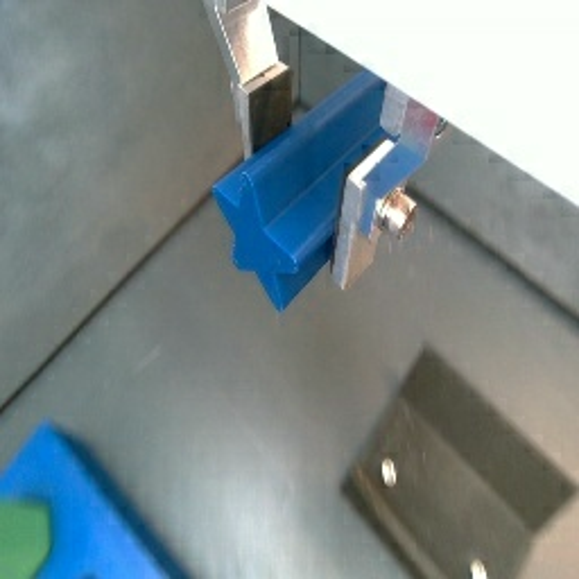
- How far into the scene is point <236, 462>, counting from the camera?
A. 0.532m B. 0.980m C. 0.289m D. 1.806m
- C. 0.289m
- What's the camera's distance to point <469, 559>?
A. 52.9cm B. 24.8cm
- B. 24.8cm
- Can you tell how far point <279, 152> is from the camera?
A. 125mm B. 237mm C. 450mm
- A. 125mm
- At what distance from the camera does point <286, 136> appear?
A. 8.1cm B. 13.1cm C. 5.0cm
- B. 13.1cm
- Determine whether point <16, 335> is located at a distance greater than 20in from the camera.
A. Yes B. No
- B. No
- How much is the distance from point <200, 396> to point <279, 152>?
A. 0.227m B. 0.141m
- A. 0.227m
